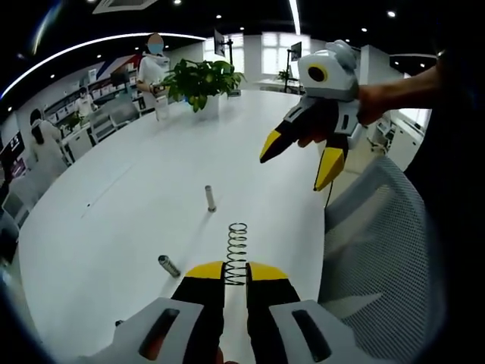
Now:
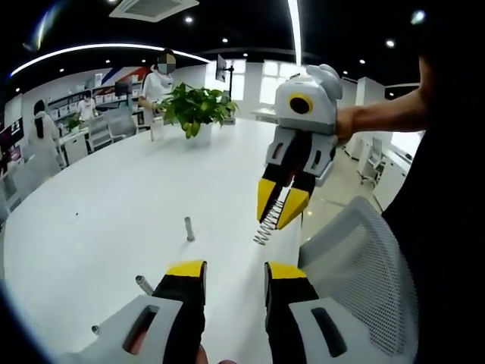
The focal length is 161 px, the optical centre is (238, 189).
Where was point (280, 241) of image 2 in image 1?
[304, 204]
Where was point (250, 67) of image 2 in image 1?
[248, 40]
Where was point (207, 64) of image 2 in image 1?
[203, 41]
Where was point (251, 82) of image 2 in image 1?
[250, 54]
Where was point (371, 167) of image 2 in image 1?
[381, 135]
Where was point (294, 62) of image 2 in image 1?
[293, 32]
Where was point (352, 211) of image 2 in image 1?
[375, 170]
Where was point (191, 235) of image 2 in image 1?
[212, 205]
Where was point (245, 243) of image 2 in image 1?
[269, 208]
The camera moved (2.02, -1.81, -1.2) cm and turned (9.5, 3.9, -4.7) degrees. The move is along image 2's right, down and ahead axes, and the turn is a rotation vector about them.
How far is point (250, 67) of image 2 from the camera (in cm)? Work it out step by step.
Match in image 1: (248, 40)
Lens distortion: too large to triangulate
Depth: about 446.5 cm
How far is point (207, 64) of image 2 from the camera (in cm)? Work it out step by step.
Match in image 1: (203, 41)
Lens distortion: too large to triangulate
Depth: about 456.4 cm
